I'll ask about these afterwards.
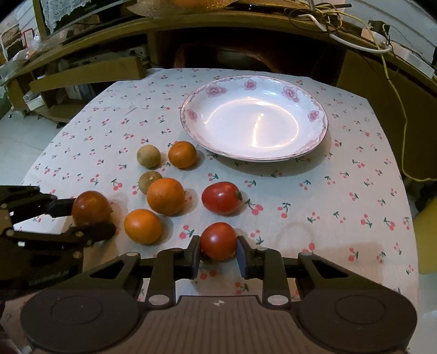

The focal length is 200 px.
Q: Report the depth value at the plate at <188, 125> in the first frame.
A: 8.8 inches.
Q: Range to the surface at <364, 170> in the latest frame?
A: I'd estimate 8.1 inches.
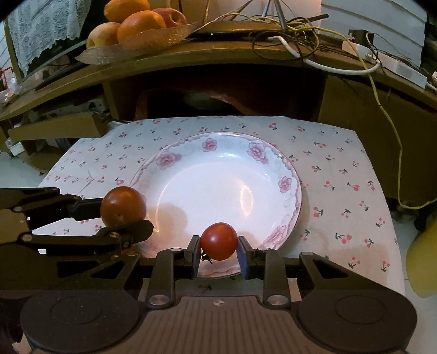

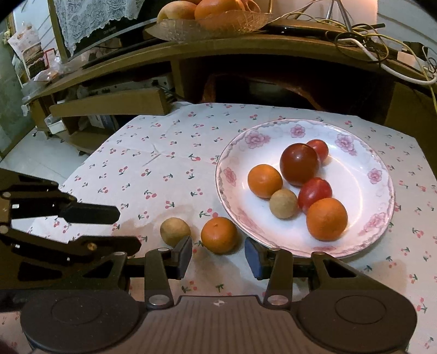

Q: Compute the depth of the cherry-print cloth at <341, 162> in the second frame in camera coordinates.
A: I'd estimate 9.6 inches.
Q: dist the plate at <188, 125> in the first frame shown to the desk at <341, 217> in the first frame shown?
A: 7.7 inches
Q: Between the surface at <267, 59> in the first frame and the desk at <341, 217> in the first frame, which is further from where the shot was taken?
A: The surface at <267, 59> in the first frame is the farther one.
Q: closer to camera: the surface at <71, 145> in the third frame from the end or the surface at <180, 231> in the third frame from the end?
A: The surface at <180, 231> in the third frame from the end is nearer.
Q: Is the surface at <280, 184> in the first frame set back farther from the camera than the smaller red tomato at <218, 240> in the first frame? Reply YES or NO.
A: YES
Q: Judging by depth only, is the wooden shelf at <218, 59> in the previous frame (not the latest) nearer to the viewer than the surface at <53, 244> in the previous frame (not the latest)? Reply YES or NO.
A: NO
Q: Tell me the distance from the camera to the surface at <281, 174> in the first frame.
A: Somewhere near 8.3 inches.
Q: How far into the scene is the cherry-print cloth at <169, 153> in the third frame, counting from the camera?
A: It's about 11.0 inches away.
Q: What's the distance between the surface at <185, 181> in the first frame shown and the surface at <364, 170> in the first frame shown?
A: Around 8.6 inches.
